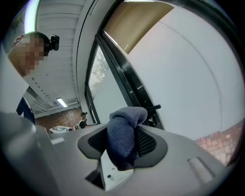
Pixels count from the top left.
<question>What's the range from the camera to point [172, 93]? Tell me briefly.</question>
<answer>Somewhere near 27.8 cm.</answer>
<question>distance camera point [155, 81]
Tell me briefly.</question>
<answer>Looks like 34.2 cm.</answer>
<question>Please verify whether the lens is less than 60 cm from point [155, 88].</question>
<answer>yes</answer>
